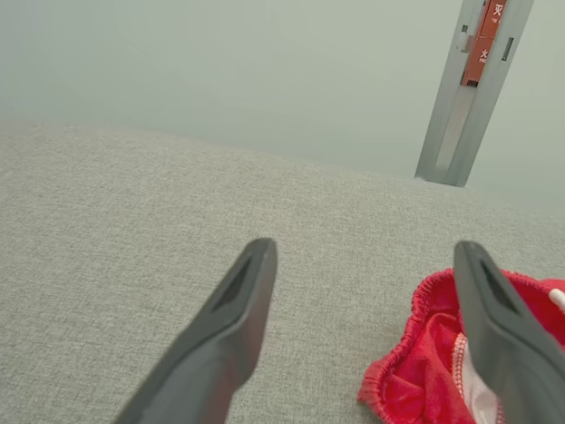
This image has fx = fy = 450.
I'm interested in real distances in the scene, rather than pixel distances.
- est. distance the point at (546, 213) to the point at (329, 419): 344 millimeters
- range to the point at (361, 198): 404 millimeters
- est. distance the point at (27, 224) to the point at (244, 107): 488 millimeters
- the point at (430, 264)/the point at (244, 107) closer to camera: the point at (430, 264)
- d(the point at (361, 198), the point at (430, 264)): 107 millimeters
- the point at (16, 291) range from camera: 269 millimeters
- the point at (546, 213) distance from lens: 425 millimeters
